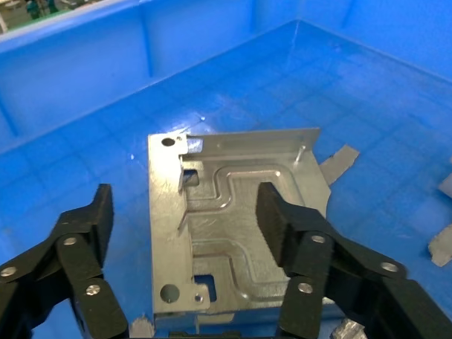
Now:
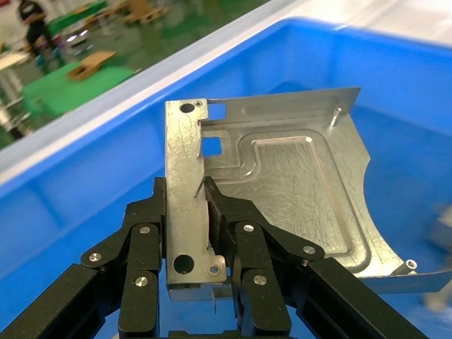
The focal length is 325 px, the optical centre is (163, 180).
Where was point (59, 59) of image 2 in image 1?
[53, 6]
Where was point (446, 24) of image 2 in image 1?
out of view
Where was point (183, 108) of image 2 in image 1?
moved
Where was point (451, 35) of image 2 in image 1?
out of view
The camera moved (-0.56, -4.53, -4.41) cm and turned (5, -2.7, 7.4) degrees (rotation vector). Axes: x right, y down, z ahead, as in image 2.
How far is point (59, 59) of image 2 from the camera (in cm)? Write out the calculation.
Match in image 1: (53, 6)
Lens distortion: small
With the camera's turn undone = (53, 6) rotated by (-5, 2.7, -7.4) degrees = (55, 57)
Disparity in x = 55 - 59 = -4 px, too small to triangulate
Estimated depth ≈ 377.5 cm
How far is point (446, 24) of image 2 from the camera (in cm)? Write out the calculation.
Match in image 1: out of view, so can't triangulate
Estimated depth ≈ 44.3 cm
